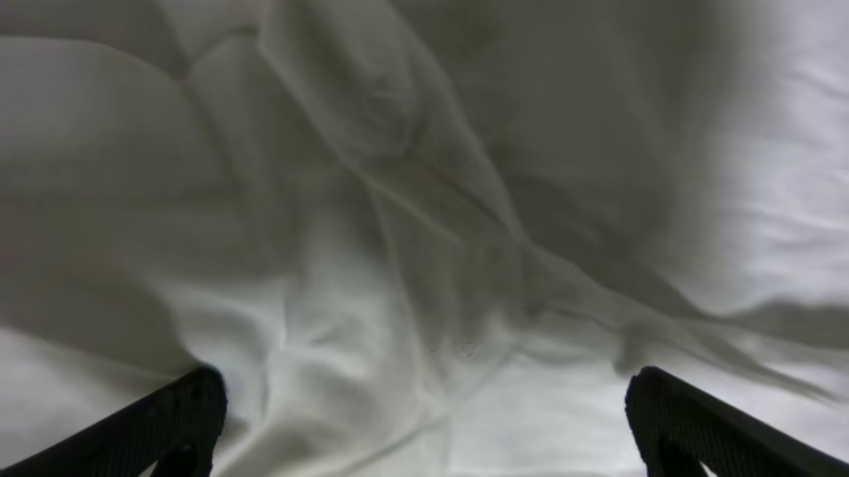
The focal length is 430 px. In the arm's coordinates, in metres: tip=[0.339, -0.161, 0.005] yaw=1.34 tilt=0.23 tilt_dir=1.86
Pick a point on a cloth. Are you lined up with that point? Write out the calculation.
Cloth: at (434, 207)
Spot straight below the gripper: (422, 386)
Offset right in the image ≈ 0.003 m
Offset up in the image ≈ 0.042 m
Image right, in the arm's axes = (cos(yaw), sin(yaw)) = (cos(1.34), sin(1.34)) = (0.229, 0.973)
Image up, in the arm's axes = (-sin(yaw), cos(yaw)) = (-0.973, 0.229)
Move = offset right × image right + offset up × image up = 0.003 × (0.229, 0.973) + 0.042 × (-0.973, 0.229) = (-0.040, 0.013) m
Target = tip + move = (0.339, -0.161) + (-0.040, 0.013) = (0.299, -0.148) m
Length of the move = √((-0.040)² + 0.013²) = 0.042 m
Lined up (within 0.02 m)? 0.042 ≥ 0.02, so no
